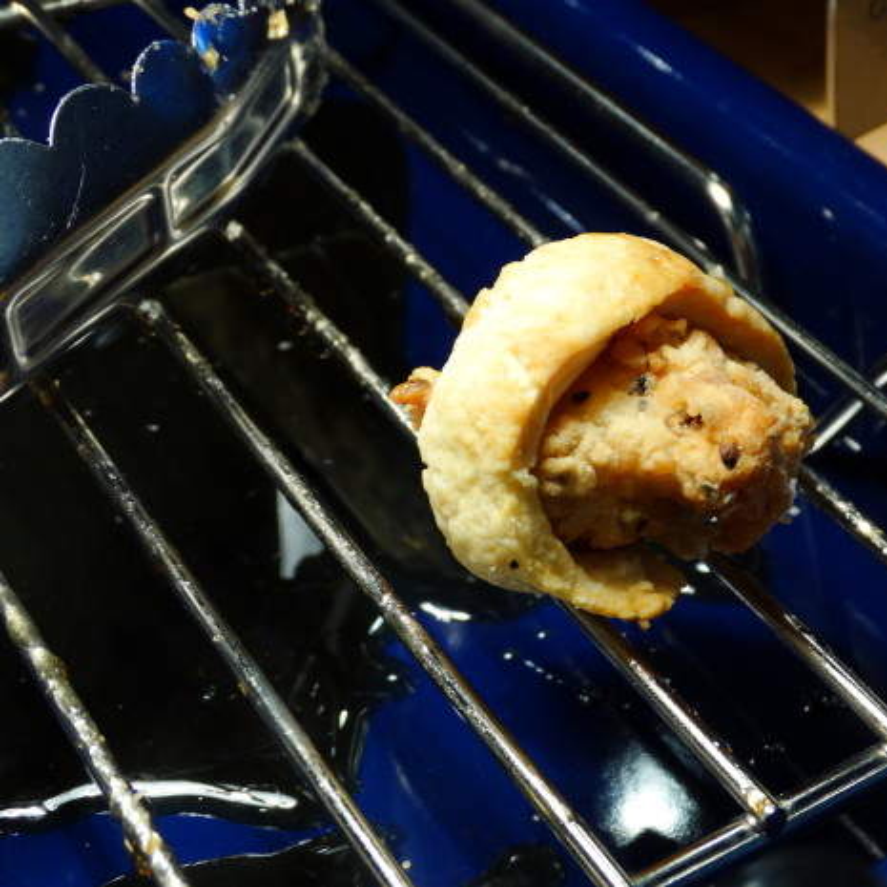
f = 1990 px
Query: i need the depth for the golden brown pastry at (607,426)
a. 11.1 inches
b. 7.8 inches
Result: a. 11.1 inches
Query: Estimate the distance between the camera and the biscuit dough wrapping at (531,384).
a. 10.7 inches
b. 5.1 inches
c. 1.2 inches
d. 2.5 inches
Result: a. 10.7 inches
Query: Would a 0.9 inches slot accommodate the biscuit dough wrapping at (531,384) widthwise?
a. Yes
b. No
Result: b. No
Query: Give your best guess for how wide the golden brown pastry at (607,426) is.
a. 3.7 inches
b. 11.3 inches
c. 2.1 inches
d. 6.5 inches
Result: c. 2.1 inches
